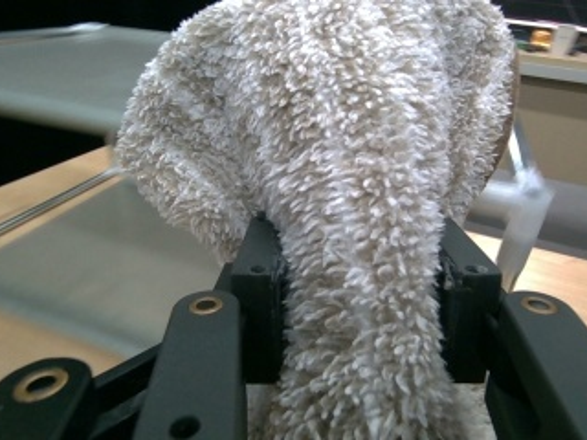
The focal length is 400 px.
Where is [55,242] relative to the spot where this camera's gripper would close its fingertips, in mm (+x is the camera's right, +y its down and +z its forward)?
(-275, 19, 338)

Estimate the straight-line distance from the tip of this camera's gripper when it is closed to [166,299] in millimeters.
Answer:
304

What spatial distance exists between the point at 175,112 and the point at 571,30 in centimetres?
164.4

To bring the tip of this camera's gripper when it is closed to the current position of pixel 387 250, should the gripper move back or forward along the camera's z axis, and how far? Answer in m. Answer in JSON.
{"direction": "back", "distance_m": 0.039}

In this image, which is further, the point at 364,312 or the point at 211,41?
the point at 211,41

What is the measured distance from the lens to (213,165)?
101mm

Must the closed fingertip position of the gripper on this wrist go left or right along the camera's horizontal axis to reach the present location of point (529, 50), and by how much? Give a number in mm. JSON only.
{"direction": "right", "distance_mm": 827}

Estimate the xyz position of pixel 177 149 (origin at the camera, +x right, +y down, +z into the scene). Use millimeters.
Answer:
(-30, -18, 104)

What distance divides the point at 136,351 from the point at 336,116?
307mm

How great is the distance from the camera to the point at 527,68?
1289 millimetres

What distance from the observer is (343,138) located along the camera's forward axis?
8.0 cm

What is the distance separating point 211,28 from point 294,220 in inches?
1.96

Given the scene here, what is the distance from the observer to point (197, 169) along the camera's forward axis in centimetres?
10.4

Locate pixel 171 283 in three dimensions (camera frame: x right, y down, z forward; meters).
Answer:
(-0.118, 0.062, 0.396)

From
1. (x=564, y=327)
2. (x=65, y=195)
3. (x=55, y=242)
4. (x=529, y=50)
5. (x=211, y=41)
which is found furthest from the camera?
(x=529, y=50)

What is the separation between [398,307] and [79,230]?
480 millimetres

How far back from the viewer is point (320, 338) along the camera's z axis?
0.07m

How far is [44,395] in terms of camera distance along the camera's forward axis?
0.181 feet

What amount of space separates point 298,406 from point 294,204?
38 millimetres

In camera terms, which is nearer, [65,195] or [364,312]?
[364,312]

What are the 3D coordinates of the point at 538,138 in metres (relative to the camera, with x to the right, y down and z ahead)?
(0.876, -0.292, 1.369)

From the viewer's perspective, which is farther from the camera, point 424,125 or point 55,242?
point 55,242

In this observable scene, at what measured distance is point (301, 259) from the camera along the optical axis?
0.08 metres

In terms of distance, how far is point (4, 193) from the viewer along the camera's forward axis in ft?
1.76

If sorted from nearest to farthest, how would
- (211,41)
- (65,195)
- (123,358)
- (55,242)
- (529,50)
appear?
(211,41) < (123,358) < (55,242) < (65,195) < (529,50)

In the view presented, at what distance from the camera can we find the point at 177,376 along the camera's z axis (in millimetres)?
55
